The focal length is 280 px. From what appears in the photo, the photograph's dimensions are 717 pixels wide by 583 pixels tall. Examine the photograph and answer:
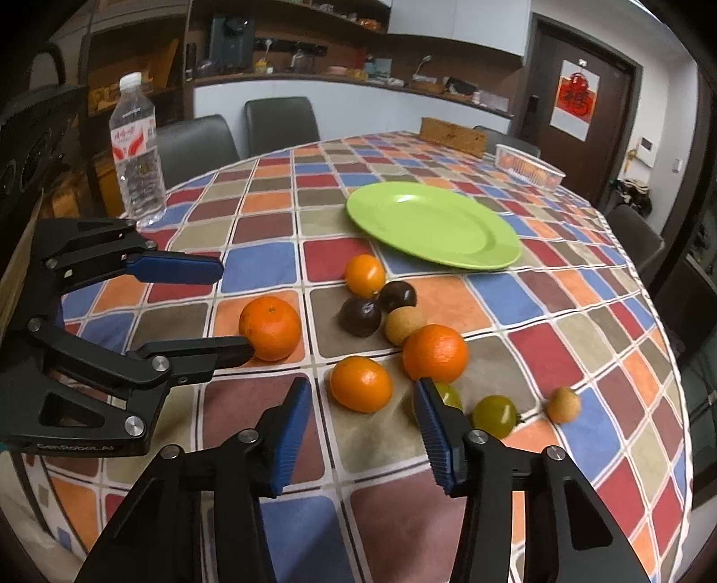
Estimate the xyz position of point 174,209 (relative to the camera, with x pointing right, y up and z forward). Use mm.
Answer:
(-280, 148, 322)

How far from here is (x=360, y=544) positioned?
0.097 metres

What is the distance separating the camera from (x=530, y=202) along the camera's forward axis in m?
0.522

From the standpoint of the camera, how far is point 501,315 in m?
0.224

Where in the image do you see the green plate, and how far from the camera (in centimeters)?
(433,224), 32.5 centimeters

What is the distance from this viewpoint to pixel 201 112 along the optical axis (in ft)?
2.236

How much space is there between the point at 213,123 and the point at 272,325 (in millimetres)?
921

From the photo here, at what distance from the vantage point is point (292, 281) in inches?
8.92

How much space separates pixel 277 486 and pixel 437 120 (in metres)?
1.096

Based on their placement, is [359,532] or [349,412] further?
[349,412]

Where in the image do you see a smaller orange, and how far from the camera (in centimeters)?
(361, 384), 14.0 centimeters

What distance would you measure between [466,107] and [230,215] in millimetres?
1945

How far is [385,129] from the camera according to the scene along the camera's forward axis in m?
1.783

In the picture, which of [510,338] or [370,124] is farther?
[370,124]

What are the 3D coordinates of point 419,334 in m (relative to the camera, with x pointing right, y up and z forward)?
(0.033, -0.015, 0.157)

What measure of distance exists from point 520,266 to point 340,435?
0.278m

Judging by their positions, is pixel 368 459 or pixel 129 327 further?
pixel 129 327

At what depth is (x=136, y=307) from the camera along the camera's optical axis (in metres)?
0.184

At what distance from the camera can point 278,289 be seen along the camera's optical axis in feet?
0.716
